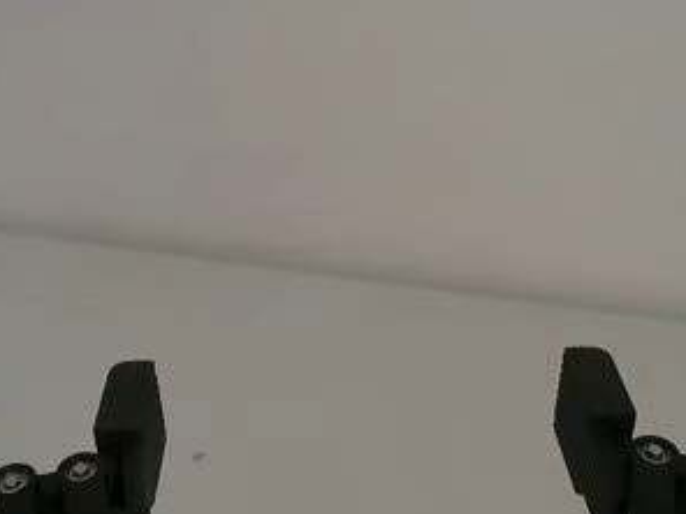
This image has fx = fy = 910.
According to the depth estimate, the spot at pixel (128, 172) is 49.9 cm from the camera.
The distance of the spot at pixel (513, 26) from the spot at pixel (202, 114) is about 16.2 cm.
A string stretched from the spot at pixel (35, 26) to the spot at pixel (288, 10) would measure 13.2 cm.
